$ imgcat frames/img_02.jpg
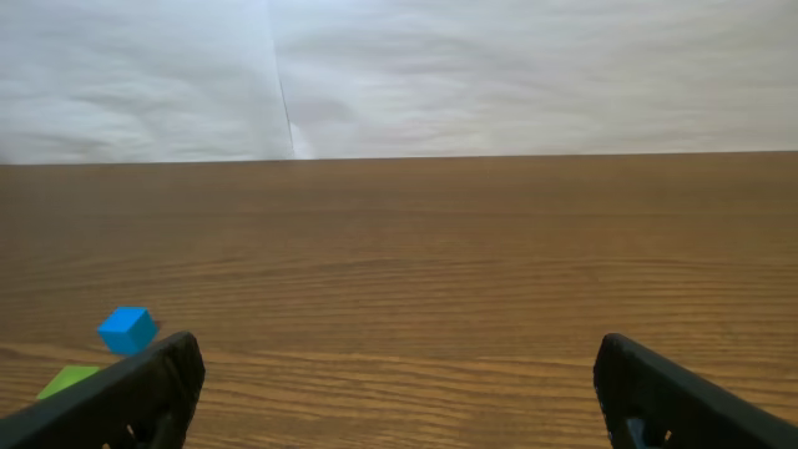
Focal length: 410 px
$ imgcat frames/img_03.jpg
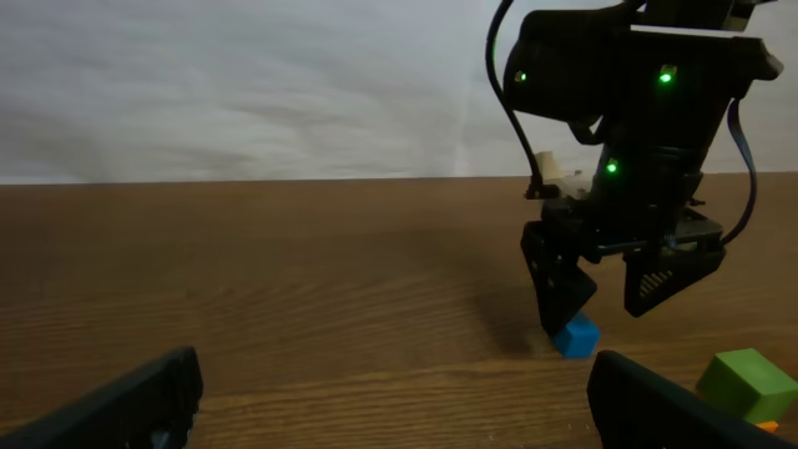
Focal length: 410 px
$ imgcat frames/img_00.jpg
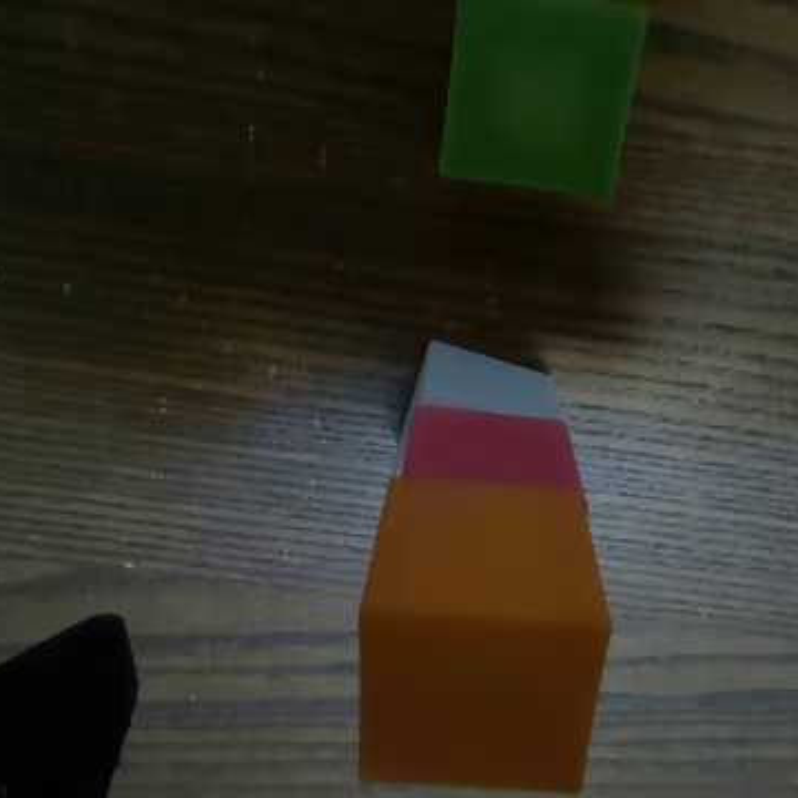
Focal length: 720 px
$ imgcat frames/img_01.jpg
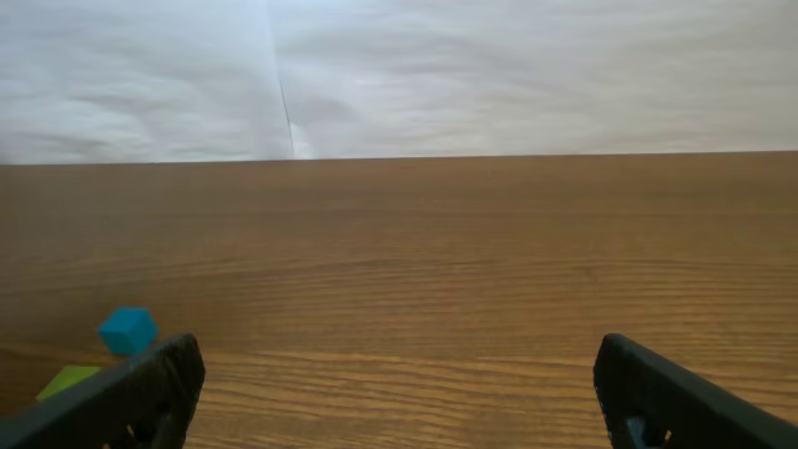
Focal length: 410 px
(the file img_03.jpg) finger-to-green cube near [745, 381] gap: 238mm.
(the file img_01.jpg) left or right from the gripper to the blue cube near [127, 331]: Left.
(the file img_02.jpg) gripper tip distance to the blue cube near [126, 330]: 310mm.
